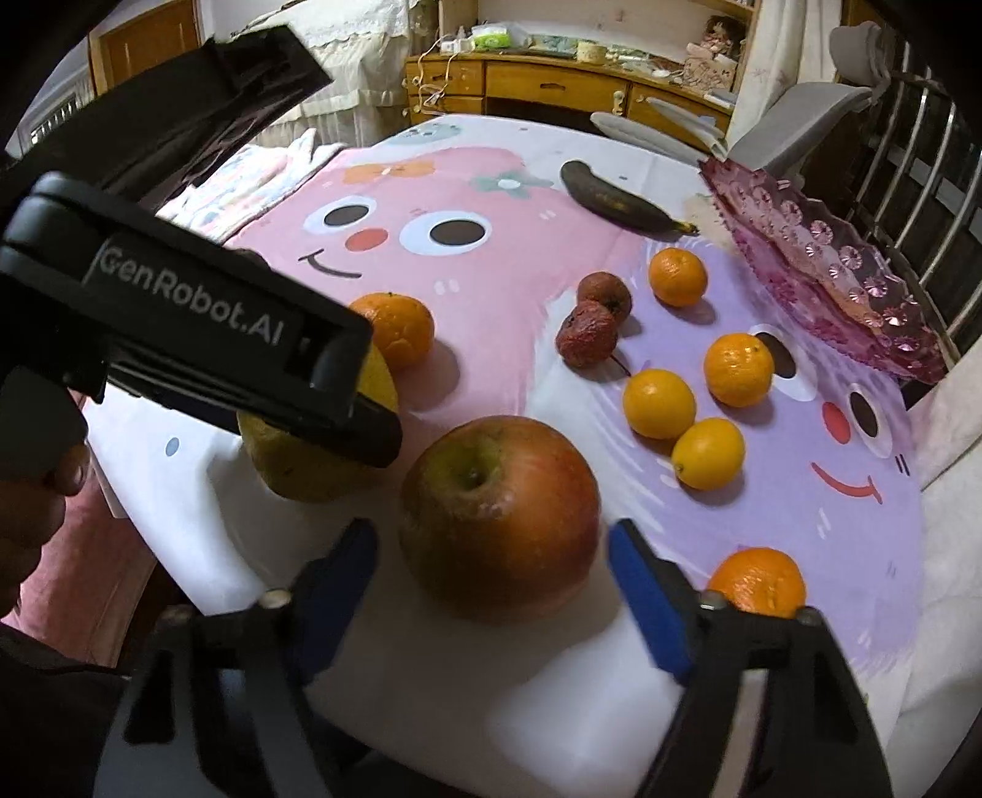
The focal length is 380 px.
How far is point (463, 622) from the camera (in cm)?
12.9
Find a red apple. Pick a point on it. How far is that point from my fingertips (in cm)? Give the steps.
Where the fingertips would meet: pixel (495, 526), depth ≈ 12.9 cm
Red apple: pixel (501, 516), depth ≈ 9.8 cm
Ahead = object depth − fingertip depth = 9.8 − 12.9 = -3.1 cm
Right of the fingertips ≈ 0.1 cm
Down from the fingertips ≈ -1.2 cm
Straight-line distance = √(ahead² + right² + down²) = √((-3.1)² + 0.1² + (-1.2)²) = 3.3 cm
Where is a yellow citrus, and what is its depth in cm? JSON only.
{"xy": [307, 461], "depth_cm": 11.4}
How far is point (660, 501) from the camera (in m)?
0.154
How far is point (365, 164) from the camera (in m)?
0.343
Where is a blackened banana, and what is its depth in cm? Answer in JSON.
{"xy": [620, 200], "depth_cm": 25.0}
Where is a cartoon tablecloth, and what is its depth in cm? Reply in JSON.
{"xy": [491, 258], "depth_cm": 23.6}
